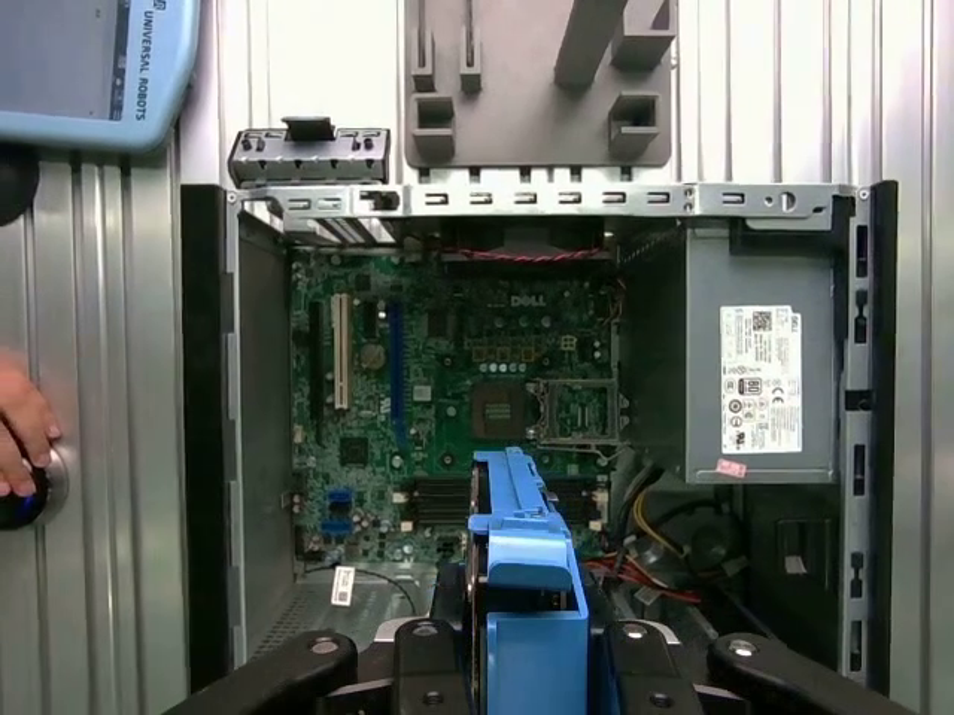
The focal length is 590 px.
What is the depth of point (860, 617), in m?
0.30
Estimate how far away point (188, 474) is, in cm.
29.5
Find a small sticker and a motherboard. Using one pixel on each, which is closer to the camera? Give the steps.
Small sticker: at (760, 335), depth ≈ 30.8 cm
Motherboard: at (436, 361), depth ≈ 44.9 cm
Depths: 30.8 < 44.9
Closer: small sticker
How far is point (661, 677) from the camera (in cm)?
9.5
